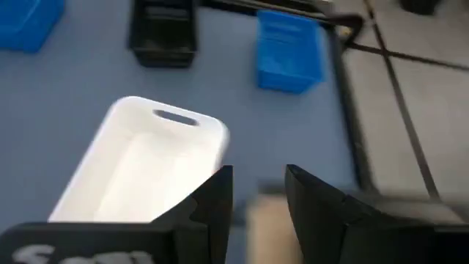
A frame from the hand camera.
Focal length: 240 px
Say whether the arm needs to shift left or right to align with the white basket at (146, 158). Left.
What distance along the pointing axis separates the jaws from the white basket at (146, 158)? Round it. ~21 centimeters.
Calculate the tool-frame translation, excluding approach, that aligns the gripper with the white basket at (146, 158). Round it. Left 14 centimeters; down 10 centimeters.
